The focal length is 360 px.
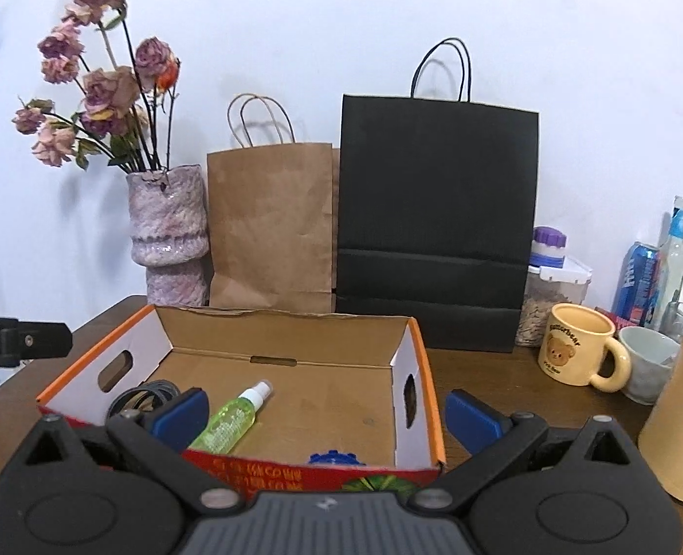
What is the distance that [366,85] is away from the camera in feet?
1.638

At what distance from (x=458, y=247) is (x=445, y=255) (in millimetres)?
21

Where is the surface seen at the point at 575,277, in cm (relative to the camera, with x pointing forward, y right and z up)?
(42.4, 32.0, 0.5)

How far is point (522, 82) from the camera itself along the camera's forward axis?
17.97 inches

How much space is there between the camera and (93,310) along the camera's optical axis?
72.2 centimetres

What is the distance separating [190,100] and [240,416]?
526mm

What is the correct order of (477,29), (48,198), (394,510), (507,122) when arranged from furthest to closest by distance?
(48,198)
(477,29)
(507,122)
(394,510)

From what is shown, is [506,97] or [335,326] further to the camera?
[506,97]

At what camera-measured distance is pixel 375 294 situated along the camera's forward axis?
0.479 m

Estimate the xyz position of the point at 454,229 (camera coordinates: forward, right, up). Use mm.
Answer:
(437, 141, 62)

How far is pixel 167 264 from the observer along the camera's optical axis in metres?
0.508

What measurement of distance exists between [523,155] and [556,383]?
0.287 metres

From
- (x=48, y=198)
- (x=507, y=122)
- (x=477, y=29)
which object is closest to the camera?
(x=507, y=122)

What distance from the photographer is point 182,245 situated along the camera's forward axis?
0.516m

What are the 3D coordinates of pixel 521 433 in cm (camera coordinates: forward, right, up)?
(7.5, 4.5, -3.7)

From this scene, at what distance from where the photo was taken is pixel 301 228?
515mm

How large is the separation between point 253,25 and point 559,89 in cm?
50.0

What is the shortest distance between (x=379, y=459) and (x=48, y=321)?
0.988 metres

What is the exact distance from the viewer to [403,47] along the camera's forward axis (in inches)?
18.50

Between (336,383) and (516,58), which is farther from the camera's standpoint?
(516,58)

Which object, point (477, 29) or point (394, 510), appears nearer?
point (394, 510)

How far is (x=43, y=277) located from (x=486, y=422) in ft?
3.414

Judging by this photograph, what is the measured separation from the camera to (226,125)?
0.549 meters
